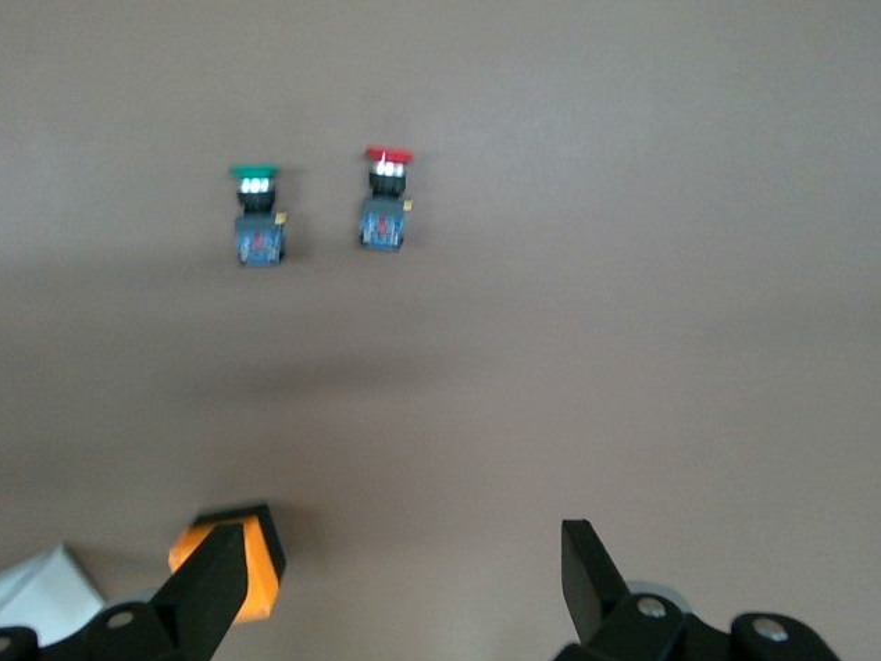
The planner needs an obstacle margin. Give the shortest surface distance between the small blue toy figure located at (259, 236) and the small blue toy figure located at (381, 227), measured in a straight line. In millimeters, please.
61

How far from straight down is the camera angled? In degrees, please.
15

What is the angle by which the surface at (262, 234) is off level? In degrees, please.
9

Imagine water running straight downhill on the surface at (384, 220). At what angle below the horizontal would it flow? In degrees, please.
7

